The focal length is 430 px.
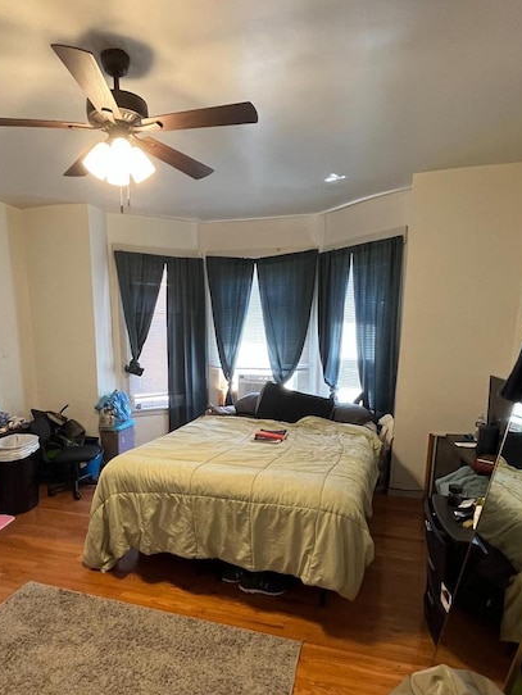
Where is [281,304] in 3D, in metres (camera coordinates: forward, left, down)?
(4.81, -0.19, -0.40)

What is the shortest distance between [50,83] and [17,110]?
15.1 inches

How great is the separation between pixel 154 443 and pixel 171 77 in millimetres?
2112

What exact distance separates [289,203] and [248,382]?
187cm

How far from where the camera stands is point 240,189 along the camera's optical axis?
3978mm

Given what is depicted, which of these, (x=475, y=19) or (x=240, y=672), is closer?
(x=240, y=672)

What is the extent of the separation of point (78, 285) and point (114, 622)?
10.8 ft

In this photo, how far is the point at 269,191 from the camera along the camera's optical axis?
4074 mm

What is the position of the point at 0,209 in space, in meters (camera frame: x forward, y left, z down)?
(4.13, 2.49, -1.27)

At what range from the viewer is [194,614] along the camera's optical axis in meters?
2.07

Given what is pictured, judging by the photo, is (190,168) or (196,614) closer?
(196,614)

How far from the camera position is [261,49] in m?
2.11

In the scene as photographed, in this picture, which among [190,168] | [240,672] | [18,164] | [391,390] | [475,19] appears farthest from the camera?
[391,390]

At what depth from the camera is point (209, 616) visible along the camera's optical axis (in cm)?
207

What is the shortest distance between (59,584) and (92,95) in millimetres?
2484

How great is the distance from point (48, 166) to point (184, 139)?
116 cm

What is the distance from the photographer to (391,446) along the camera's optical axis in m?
3.91

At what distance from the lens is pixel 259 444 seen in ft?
10.5

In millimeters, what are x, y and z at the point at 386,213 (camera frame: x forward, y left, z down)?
(4251, -1077, -1118)

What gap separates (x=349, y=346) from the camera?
14.8ft

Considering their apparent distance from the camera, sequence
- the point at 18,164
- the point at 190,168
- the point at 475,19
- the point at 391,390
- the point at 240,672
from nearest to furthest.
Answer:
the point at 240,672 → the point at 475,19 → the point at 190,168 → the point at 18,164 → the point at 391,390

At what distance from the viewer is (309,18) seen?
1.94 m

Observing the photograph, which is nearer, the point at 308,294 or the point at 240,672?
the point at 240,672
